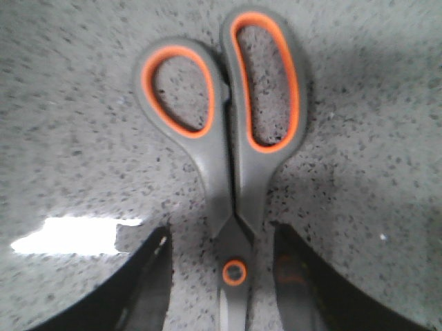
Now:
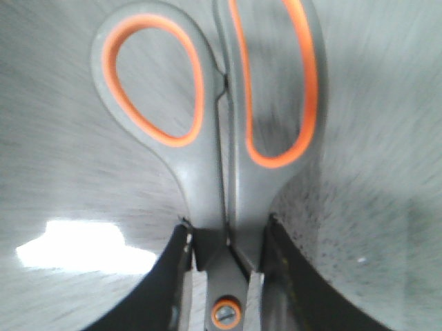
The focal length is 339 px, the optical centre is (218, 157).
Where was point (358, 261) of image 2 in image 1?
[379, 238]
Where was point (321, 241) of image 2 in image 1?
[332, 218]
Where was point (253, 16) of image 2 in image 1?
out of view
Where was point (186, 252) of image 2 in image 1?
on the gripper
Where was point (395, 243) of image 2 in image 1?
[423, 214]
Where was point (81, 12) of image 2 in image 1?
out of view
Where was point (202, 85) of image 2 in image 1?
moved
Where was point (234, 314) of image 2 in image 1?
moved
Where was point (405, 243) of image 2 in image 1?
[435, 213]
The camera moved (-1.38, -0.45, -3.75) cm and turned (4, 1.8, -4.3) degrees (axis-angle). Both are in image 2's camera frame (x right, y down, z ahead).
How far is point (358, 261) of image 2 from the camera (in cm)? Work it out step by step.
Match in image 1: (379, 238)
Lens distortion: small
Corrected for the turn = (379, 238) rotated by (-4, -1.8, 4.3) degrees = (362, 274)
Disparity in y = 274 - 261 = 13 px
Pixels from centre = 274 - 157 = 117 px
Depth = (focal length * move down - pixels from centre * move ahead) / disparity = (339 * (-0.45) - 117 * (-3.75)) / 13 = (-152.55 - (-438.75)) / 13 = 286.2 / 13 = 22.0 cm
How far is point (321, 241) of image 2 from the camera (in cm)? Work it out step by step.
Match in image 1: (332, 218)
Lens distortion: small
Corrected for the turn = (332, 218) rotated by (-4, -1.8, 4.3) degrees = (316, 250)
Disparity in y = 250 - 241 = 9 px, too small to triangulate
Depth ≈ 21.2 cm
